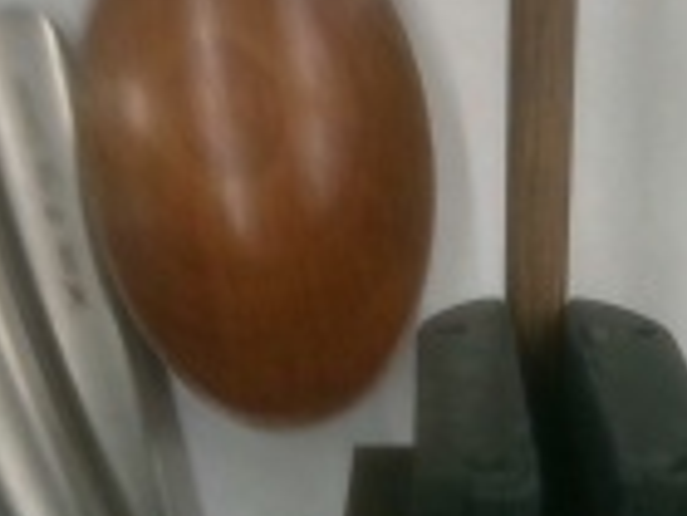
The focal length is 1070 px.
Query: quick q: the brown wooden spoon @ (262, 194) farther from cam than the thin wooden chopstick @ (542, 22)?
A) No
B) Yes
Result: B) Yes
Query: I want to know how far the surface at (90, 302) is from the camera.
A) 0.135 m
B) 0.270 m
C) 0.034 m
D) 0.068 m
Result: A) 0.135 m
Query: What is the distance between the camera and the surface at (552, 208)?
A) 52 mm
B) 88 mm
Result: B) 88 mm
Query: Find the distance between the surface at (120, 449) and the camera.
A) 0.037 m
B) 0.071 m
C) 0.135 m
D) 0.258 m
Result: C) 0.135 m
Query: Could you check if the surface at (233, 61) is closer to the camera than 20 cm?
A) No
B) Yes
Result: B) Yes
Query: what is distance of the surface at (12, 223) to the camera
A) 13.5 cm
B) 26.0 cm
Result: A) 13.5 cm
